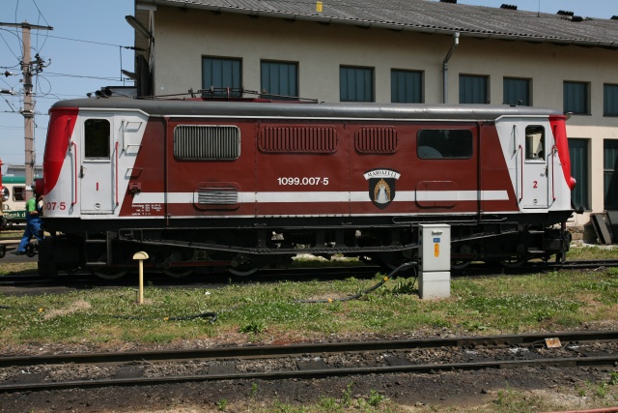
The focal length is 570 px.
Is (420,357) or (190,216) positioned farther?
(190,216)

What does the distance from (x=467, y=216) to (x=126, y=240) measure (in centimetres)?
705

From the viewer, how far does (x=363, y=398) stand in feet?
18.4

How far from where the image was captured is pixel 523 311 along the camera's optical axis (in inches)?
340

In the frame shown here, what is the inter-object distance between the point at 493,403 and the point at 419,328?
2502mm

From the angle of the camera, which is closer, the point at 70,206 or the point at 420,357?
the point at 420,357

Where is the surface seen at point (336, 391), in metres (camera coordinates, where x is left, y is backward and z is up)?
(-0.28, -5.83, -1.89)

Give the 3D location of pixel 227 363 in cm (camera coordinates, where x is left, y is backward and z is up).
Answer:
(95, -666, -183)

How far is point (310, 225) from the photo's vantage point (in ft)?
38.2

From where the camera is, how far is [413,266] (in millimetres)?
11344

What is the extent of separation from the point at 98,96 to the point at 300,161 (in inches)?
166

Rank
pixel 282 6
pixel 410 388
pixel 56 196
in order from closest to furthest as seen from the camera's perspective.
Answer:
pixel 410 388 < pixel 56 196 < pixel 282 6

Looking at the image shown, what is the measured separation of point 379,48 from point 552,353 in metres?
12.8

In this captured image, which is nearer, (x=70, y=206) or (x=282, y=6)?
(x=70, y=206)

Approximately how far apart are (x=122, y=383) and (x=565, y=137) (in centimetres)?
1070

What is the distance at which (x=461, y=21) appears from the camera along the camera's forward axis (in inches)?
771

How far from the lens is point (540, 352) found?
7.11 metres

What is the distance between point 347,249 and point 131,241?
4.27 meters

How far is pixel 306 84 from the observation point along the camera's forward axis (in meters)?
17.3

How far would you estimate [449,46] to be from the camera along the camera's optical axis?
18.5 metres

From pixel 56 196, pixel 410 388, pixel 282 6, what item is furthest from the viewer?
pixel 282 6

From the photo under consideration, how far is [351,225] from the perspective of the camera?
11.7 meters

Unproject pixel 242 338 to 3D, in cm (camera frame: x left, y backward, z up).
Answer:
(87, -748, -172)
